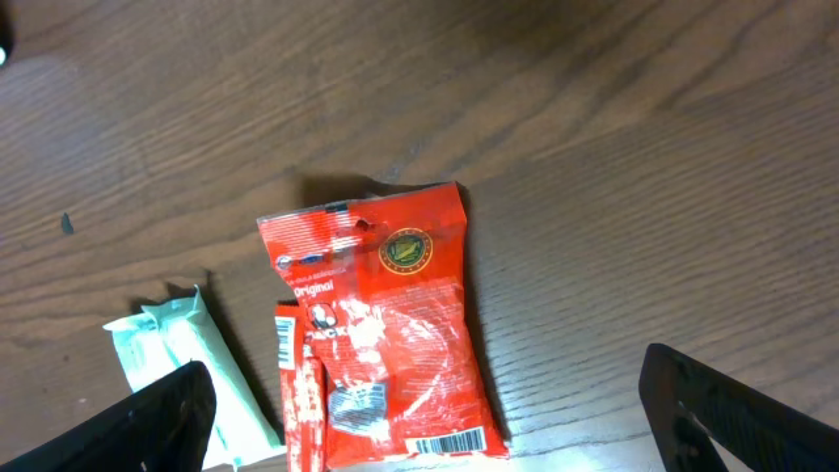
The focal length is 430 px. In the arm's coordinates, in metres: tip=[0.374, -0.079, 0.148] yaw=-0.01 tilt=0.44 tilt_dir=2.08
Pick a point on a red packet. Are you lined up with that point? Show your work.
Red packet: at (387, 329)
Going straight down, the gripper lands at: (478, 281)
Gap right in the image ≈ -0.045 m
Gap up in the image ≈ -0.022 m
Image right, in the arm's axes = (cos(yaw), sin(yaw)) = (cos(-0.01), sin(-0.01)) = (1.000, -0.010)
Image up, in the arm's axes = (-sin(yaw), cos(yaw)) = (0.010, 1.000)
Move = gap right · image right + gap up · image up = -0.045 · (1.000, -0.010) + (-0.022) · (0.010, 1.000) = (-0.045, -0.022) m
New position = tip + move = (0.374, -0.079) + (-0.045, -0.022) = (0.329, -0.101) m
Distance to move = √((-0.045)² + (-0.022)²) = 0.050 m
Lined up (within 0.02 m)? 0.050 ≥ 0.02, so no
